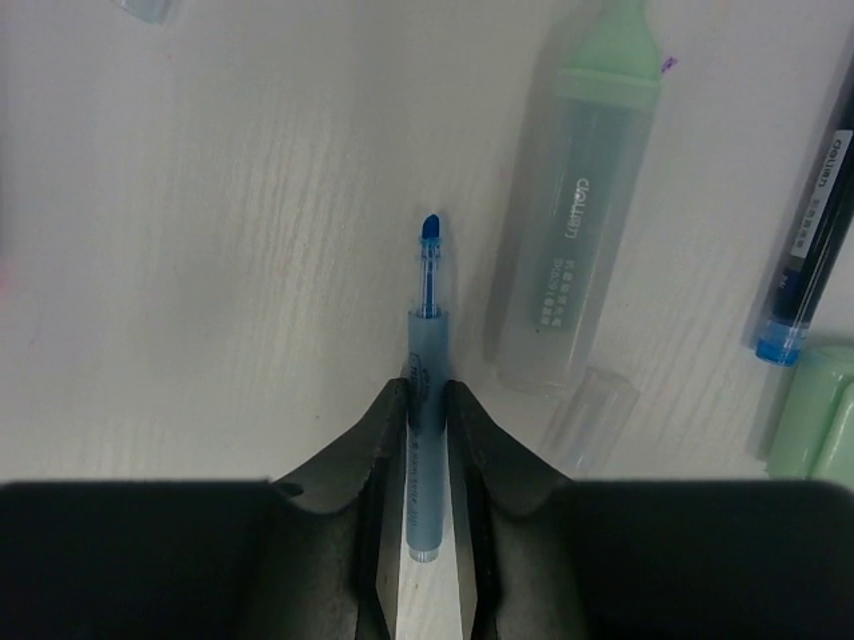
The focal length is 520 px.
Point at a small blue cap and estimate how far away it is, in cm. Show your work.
Pixel: (781, 340)
Edge pixels: (775, 364), (785, 324)
Size in pixels = sqrt((785 - 775)^2 + (364 - 324)^2) = 41 px
Physical size: about 1.1 cm
Depth = focal length * physical size / size in pixels = 520 * 1.1 / 41 = 14.0 cm
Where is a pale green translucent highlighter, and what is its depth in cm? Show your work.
Pixel: (606, 90)
Edge pixels: (538, 182), (628, 205)
Size in pixels = sqrt((628 - 538)^2 + (205 - 182)^2) = 93 px
Physical size: about 2.2 cm
Depth = focal length * physical size / size in pixels = 520 * 2.2 / 93 = 12.3 cm
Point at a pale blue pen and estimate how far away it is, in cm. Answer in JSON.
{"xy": [429, 319], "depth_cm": 14.0}
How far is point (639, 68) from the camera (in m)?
0.112
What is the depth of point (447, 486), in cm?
15.7
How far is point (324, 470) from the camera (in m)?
0.084
